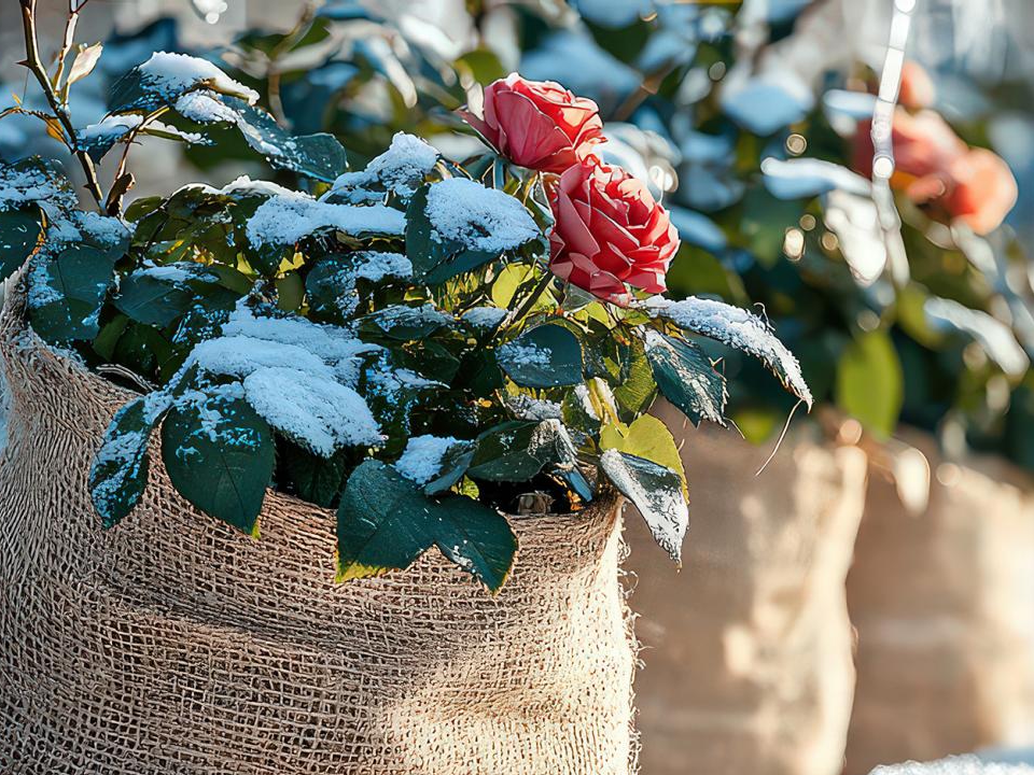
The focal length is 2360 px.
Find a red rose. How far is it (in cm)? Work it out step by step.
Location: (610, 233)
Endpoints: (568, 170), (651, 292)
Apparent size = √((651 − 568)² + (292 − 170)²) = 148 px
Physical size ≈ 6.4 cm
Distance = focal length × physical size ÷ apparent size = 2360 × 6.4 ÷ 148 = 102.1 cm
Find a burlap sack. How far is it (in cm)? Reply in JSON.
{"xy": [252, 701], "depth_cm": 100.9}
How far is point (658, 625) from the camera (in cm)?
133.7
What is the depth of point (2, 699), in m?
1.02
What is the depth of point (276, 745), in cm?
101.3
